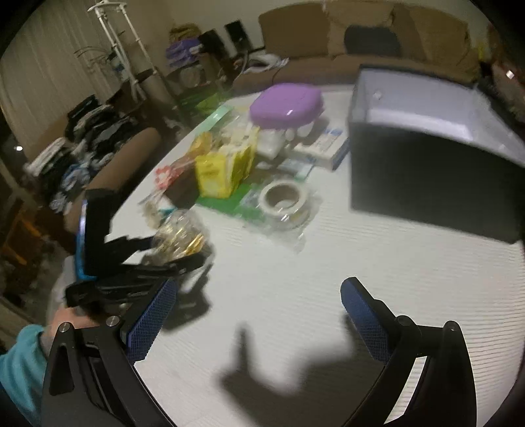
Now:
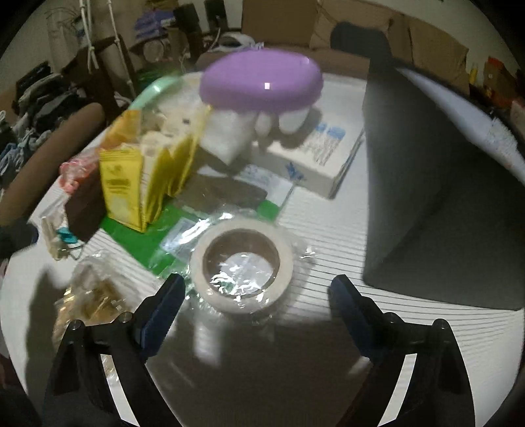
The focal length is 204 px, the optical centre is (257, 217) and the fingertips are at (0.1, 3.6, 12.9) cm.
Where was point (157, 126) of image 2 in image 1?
[221, 142]
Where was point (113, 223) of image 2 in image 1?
[205, 198]
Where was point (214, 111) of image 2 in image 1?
[261, 130]
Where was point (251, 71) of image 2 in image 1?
[279, 103]
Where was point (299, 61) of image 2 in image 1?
[306, 91]
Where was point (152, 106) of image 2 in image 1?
[218, 129]
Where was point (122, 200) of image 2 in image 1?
[214, 182]
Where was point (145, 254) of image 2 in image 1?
[230, 209]
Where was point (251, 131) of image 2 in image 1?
[284, 139]
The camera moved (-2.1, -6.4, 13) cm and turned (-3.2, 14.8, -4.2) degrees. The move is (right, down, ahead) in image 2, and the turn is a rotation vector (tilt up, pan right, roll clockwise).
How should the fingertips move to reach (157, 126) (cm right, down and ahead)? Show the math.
Same point in image 1: (221, 142)
Lens distortion: too large to triangulate
Depth by eye ~ 22.1 cm
Right of the camera ~ -13.1 cm
Down from the camera ~ -11.8 cm
Offset = (right, down, depth) - fingertips = (-13.1, -11.8, 22.1) - (0.1, 3.6, 12.9) = (-13.2, -15.4, 9.2) cm
Would closing now pinch that exact spot? no
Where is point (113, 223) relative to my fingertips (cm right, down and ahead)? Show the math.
Same point in image 1: (205, 198)
Lens distortion: large, but it mostly cancels out here
Corrected for the turn = (205, 198) rotated by (3.2, -14.8, 4.2) degrees = (145, 177)
Disparity in y = 177 - 223 = -46 px
Pixels from centre = 177 - 217 = -40 px
Depth = (focal length * move down - pixels from centre * move ahead) / disparity = (204 * (-6.4) - (-40) * 13) / (-46) = (-1305.6 - (-520)) / (-46) = -785.6 / (-46) = 17.1 cm
Right of the camera ~ -14.9 cm
Down from the camera ~ 0.6 cm
Offset = (right, down, depth) - fingertips = (-14.9, 0.6, 17.1) - (0.1, 3.6, 12.9) = (-15.0, -3.0, 4.2) cm
Would closing now pinch that exact spot? no
